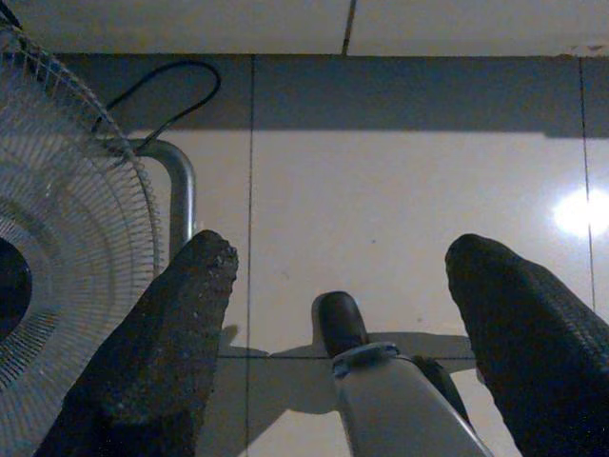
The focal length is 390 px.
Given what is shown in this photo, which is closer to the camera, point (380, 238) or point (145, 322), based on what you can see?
point (145, 322)

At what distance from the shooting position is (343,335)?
603mm

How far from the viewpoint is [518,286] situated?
0.249 feet

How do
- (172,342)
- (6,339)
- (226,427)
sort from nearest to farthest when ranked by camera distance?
(172,342), (6,339), (226,427)

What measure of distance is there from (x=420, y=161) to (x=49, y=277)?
54.6cm

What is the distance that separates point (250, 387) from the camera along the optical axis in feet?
2.06

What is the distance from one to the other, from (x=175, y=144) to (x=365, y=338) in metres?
0.45

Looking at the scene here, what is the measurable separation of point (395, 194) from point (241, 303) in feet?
1.03

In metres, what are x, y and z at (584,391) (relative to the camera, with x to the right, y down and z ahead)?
(0.042, 0.024, 0.058)

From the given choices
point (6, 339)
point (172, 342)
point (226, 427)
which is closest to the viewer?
point (172, 342)

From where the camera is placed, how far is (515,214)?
0.65m

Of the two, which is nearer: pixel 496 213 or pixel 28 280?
pixel 28 280

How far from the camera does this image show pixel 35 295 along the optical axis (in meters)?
0.32

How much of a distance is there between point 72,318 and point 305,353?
0.37 m

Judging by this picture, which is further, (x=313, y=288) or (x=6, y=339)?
(x=313, y=288)

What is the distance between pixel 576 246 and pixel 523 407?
2.305 feet

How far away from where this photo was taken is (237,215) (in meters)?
0.65

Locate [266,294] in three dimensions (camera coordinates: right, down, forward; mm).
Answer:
(-68, 102, 639)

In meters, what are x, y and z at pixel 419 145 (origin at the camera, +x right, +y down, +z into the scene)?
(0.188, -0.149, 0.653)

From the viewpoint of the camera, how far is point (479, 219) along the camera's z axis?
0.64 m

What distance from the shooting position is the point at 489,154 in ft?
2.14

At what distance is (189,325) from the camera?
0.239 ft

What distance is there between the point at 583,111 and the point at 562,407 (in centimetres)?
77.5
